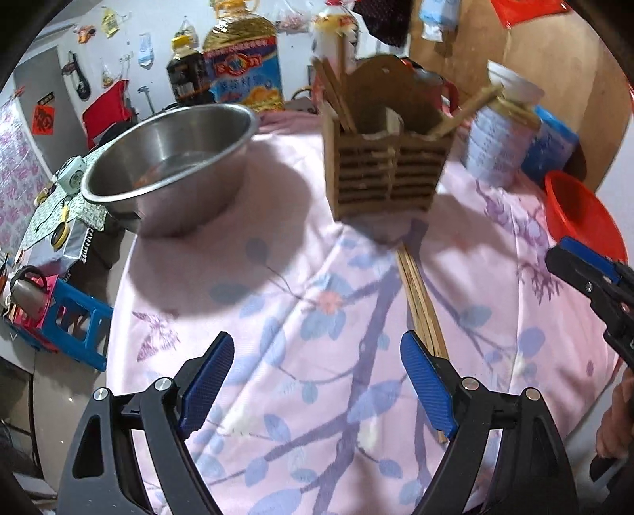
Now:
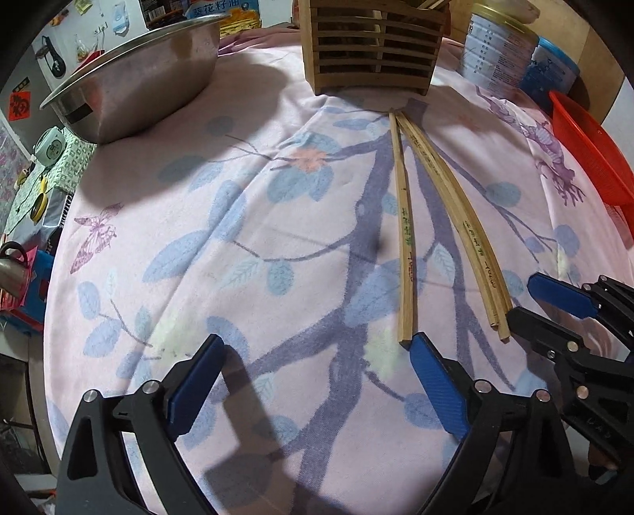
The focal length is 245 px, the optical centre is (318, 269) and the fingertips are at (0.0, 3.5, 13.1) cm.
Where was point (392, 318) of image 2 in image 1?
[375, 418]
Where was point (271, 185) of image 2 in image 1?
[302, 326]
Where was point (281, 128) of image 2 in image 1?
[307, 264]
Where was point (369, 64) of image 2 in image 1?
[381, 194]
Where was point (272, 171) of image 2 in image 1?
[303, 313]
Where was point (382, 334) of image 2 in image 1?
[368, 427]
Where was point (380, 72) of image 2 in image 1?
[390, 198]
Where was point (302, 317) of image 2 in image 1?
[322, 417]
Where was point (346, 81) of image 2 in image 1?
[360, 208]
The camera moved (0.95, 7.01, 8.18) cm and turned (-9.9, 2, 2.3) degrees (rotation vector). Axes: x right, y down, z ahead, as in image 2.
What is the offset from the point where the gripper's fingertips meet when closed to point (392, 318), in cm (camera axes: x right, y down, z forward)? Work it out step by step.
Match in image 1: (375, 418)
Lens distortion: too large to triangulate
Depth by eye ≈ 12.1 cm
Right of the camera ≈ 3.8 cm
Down from the camera ≈ 2.5 cm
Offset = (right, down, depth) - fingertips = (3.8, 2.5, 12.1) - (0.0, 3.5, 13.1) = (3.8, -1.0, -1.0) cm
Would closing now pinch that exact spot? maybe
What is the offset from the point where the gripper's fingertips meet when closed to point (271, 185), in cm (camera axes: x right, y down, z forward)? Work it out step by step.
Match in image 1: (302, 326)
Lens distortion: small
Without the rotation = (302, 326) rotated by (9.9, -2, -2.3) degrees = (295, 284)
Parallax in y = 284 - 185 = 99 px
Pixels from centre = 284 - 269 = 15 px
Depth = (focal length · move down - pixels from centre · move ahead) / parallax = (245 · 7.01 - 15 · 8.18) / 99 = (1717.45 - 122.7) / 99 = 1594.75 / 99 = 16.1 cm
Right of the camera ≈ -3.3 cm
Down from the camera ≈ -5.9 cm
Offset = (right, down, depth) - fingertips = (-3.3, -5.9, 16.1) - (0.0, 3.5, 13.1) = (-3.3, -9.4, 3.0) cm
Would closing now pinch that exact spot? no
